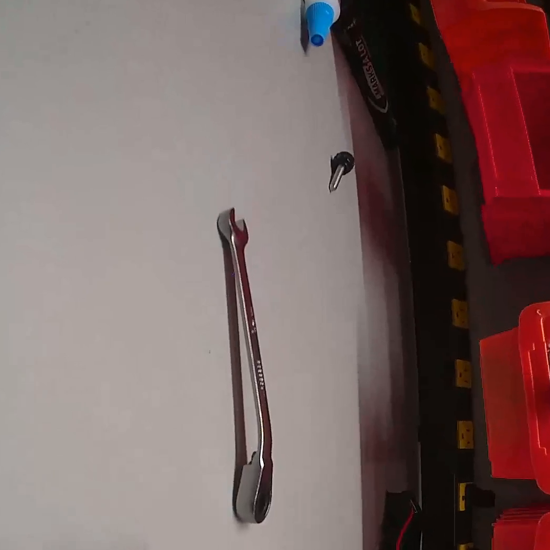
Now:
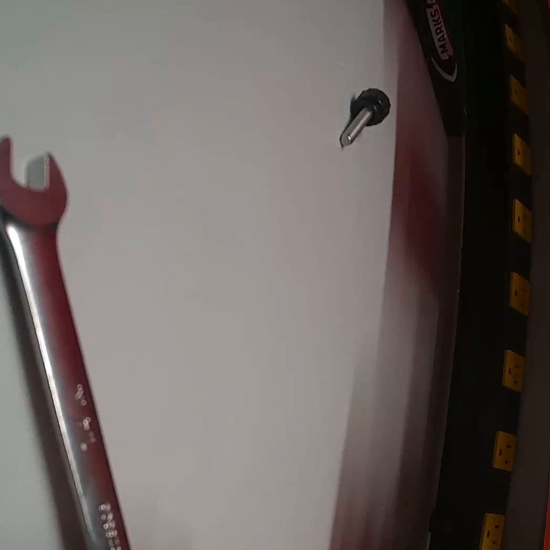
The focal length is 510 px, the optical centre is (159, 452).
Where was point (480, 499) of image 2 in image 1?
[451, 411]
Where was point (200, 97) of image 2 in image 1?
[278, 196]
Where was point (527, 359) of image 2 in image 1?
[468, 303]
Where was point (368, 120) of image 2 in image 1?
[343, 172]
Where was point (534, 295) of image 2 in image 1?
[466, 256]
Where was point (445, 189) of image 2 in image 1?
[390, 190]
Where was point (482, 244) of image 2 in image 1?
[422, 224]
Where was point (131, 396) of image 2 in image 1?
[277, 341]
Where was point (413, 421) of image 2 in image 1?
[394, 358]
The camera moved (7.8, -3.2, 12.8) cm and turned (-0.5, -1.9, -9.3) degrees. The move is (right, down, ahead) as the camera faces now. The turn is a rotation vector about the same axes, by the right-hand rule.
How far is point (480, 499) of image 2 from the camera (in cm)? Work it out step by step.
In image 1: (451, 411)
Lens distortion: too large to triangulate
Depth by eye ≈ 37.2 cm
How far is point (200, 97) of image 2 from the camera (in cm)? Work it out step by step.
In image 1: (278, 196)
Lens distortion: too large to triangulate
Depth by eye ≈ 11.6 cm
